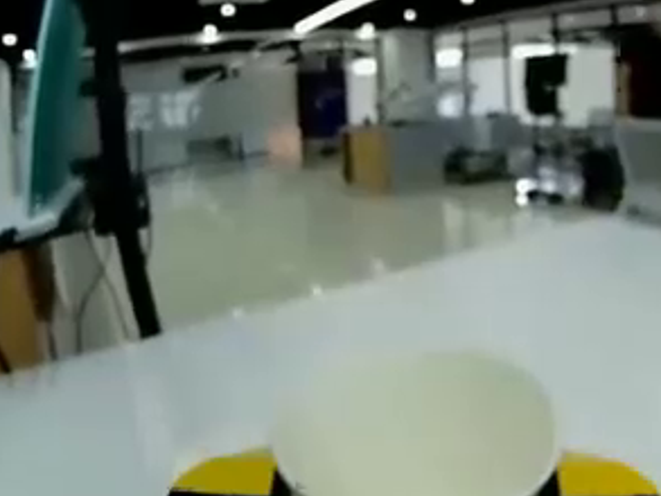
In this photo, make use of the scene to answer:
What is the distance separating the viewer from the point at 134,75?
5666mm

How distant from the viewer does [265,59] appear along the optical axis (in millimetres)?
5797

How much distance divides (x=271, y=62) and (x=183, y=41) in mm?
1235

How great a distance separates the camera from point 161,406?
370 mm

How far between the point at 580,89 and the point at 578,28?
30.23 inches

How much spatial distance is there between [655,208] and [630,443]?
1795 mm

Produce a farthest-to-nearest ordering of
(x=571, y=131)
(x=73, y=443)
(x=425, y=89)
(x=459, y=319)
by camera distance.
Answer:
(x=425, y=89)
(x=571, y=131)
(x=459, y=319)
(x=73, y=443)

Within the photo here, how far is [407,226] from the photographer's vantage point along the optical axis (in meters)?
4.02

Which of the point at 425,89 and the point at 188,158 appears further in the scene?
the point at 188,158

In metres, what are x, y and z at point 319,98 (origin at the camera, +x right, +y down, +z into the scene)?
(-0.178, -1.899, 5.873)

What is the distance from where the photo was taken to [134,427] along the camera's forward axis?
342 mm

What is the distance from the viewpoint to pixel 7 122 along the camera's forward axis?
576.1 cm

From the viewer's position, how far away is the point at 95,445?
12.57 inches

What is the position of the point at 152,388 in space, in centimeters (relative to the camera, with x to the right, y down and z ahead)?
(-16.5, 12.6, 39.9)

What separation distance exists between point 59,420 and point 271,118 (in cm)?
596.2

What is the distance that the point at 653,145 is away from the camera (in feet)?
5.09

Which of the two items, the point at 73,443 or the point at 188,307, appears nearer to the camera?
the point at 73,443

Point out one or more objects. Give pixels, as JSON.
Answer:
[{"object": "white paper cup", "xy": [418, 483]}]
